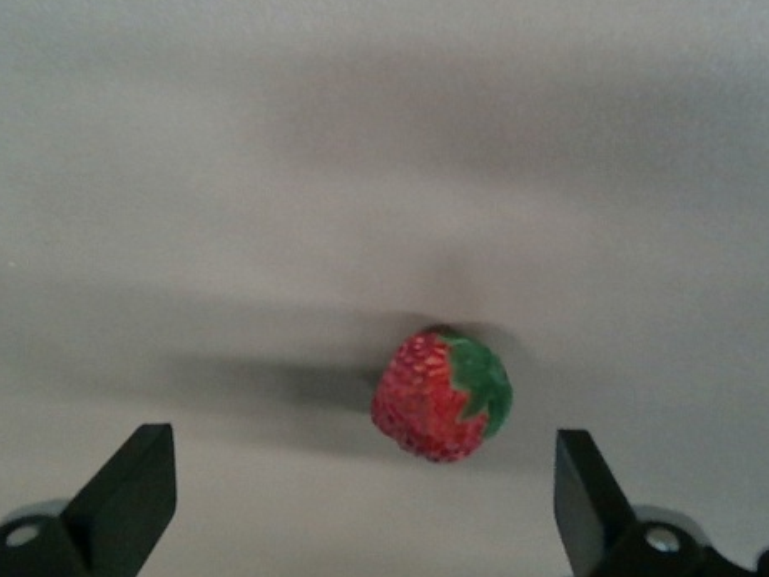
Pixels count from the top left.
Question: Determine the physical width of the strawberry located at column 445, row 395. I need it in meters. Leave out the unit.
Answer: 0.032

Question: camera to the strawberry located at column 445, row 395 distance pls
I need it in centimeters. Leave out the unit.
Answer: 15.8

